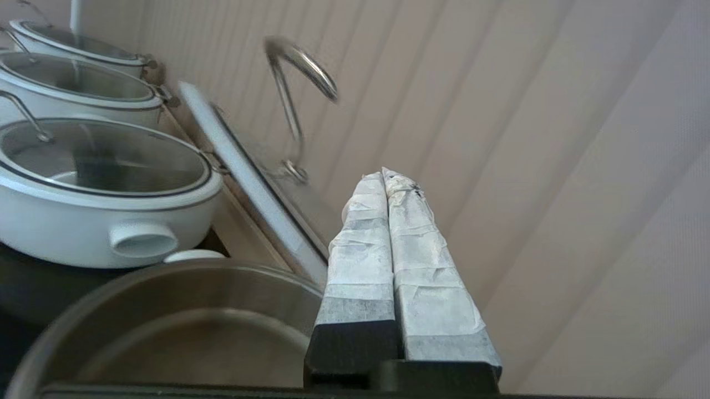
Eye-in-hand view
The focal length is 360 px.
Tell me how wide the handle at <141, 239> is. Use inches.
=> 2.0 in
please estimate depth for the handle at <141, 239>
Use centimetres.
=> 49.8 cm
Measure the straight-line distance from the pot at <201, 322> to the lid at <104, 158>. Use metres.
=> 0.414 m
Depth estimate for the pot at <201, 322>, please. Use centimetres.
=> 44.5 cm
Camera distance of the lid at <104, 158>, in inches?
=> 25.8 in
